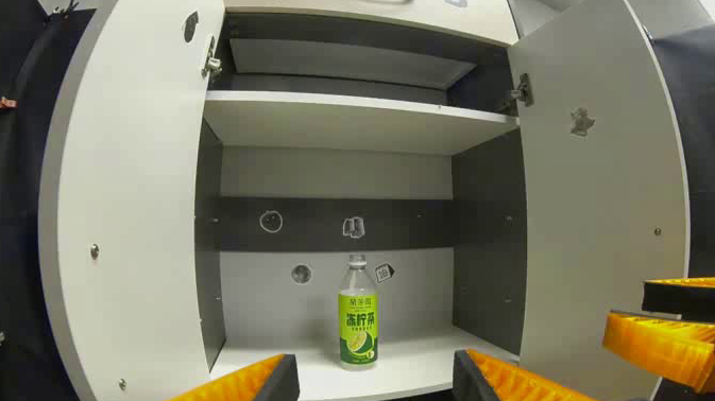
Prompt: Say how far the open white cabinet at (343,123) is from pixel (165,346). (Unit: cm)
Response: Around 42.9 cm, point to point.

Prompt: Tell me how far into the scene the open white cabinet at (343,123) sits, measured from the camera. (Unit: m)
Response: The depth is 0.524 m.

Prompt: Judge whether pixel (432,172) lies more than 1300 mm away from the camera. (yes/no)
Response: No.

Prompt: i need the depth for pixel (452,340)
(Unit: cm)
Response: It's about 61.2 cm away.

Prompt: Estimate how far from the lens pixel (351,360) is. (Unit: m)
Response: 0.498 m from the camera.

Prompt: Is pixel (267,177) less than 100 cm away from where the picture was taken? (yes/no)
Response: Yes.

